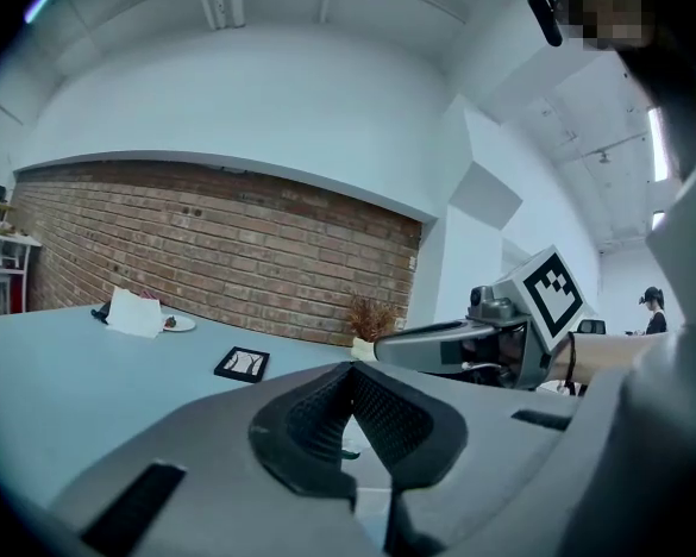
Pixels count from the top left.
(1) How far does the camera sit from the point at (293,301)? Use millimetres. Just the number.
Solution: 737
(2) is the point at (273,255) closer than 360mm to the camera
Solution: nope
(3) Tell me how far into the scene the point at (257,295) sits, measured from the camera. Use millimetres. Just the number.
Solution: 702
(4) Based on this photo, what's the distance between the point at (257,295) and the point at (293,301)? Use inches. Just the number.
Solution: 6.0
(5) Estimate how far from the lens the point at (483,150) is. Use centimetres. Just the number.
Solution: 59.0
